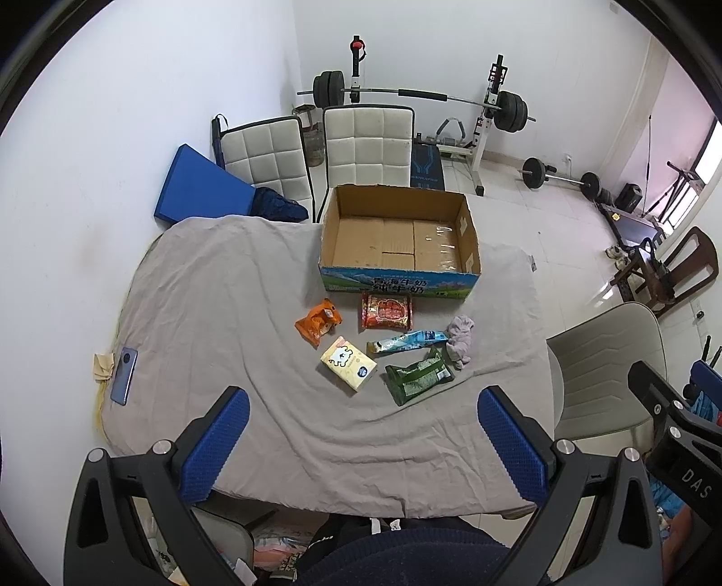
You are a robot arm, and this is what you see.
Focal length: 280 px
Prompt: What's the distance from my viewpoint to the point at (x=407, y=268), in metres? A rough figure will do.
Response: 0.64 metres.

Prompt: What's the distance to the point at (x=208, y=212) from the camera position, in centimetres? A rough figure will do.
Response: 86 centimetres.

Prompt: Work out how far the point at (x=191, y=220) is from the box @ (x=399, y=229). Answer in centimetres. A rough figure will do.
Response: 63 centimetres.

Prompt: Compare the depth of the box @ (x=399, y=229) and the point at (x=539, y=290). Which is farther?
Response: The point at (x=539, y=290).

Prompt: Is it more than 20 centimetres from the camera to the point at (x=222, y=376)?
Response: Yes.

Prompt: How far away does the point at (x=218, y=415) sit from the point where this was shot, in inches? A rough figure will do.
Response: 4 inches.

